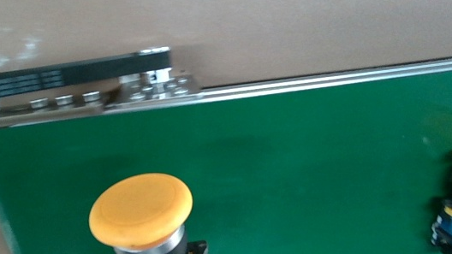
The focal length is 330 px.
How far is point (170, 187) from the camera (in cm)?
14.2
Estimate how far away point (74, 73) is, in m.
0.185
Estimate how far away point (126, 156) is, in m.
0.190
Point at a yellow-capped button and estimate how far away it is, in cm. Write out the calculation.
Pixel: (142, 209)
Edges: (94, 235), (187, 188)
Size in pixels = √((187 − 94)² + (235 − 188)²) = 104 px
Physical size ≈ 4.2 cm
Distance = focal length × physical size ÷ size in pixels = 330 × 4.2 ÷ 104 = 13.3 cm
